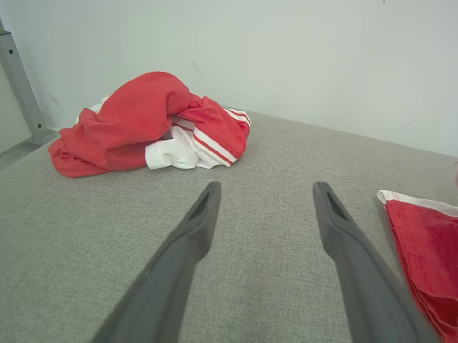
**What's the physical length of the garment near [100, 146]? [cm] Just the number.**
19.2

